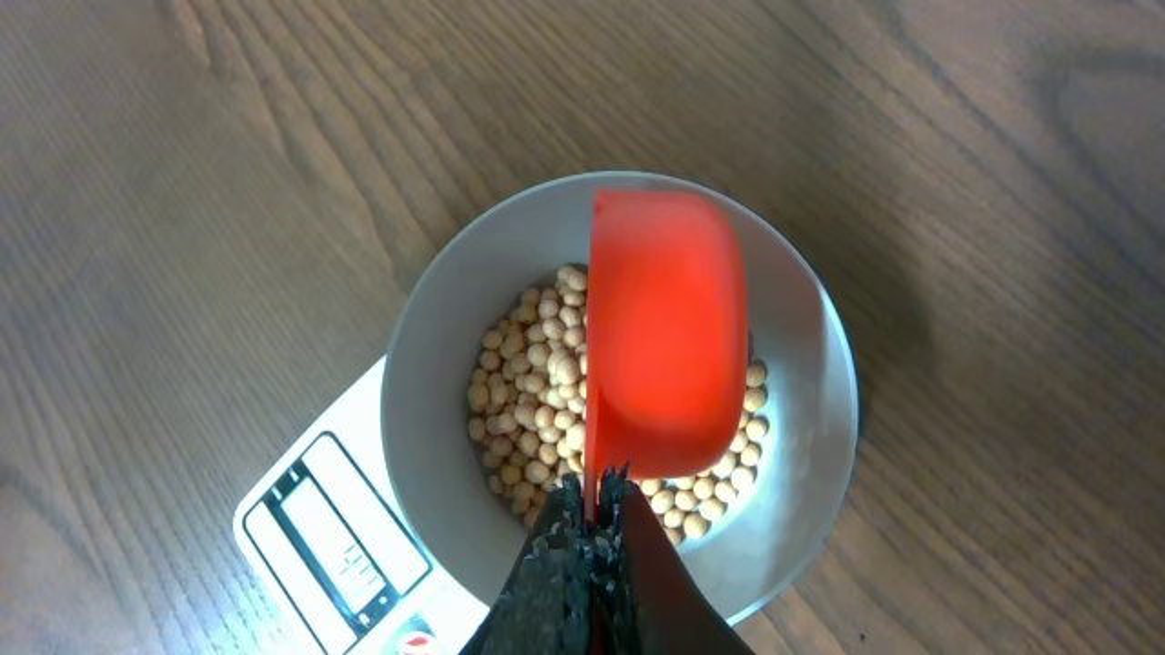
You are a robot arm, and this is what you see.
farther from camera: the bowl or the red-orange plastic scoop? bowl
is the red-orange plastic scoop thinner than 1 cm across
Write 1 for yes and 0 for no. 0
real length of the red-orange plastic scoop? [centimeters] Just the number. 5.5
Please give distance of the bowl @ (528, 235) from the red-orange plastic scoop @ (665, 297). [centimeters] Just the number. 7.7
